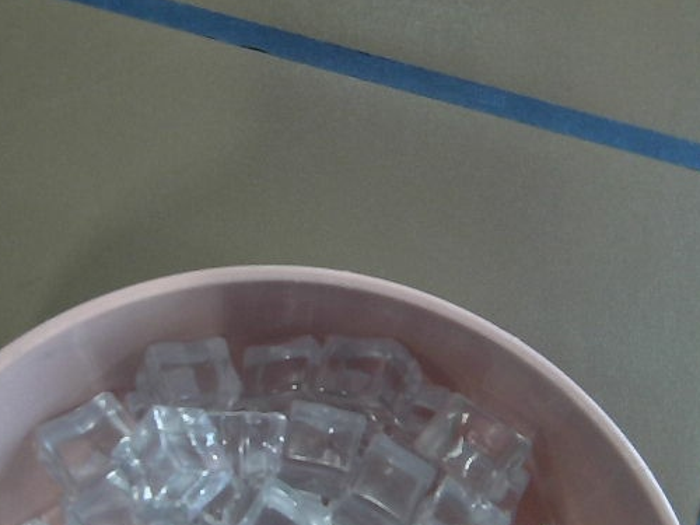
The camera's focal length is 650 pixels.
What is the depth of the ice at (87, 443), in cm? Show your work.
True span ≈ 2.2 cm
Edge pixels: (70, 412), (105, 474)
Apparent span = √((105 - 70)² + (474 - 412)²) = 71 px
Depth = focal length × true span / apparent span = 650 × 2.2 / 71 = 20.1 cm
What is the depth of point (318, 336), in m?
0.19
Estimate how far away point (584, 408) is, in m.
0.14
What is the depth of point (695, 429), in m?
0.24
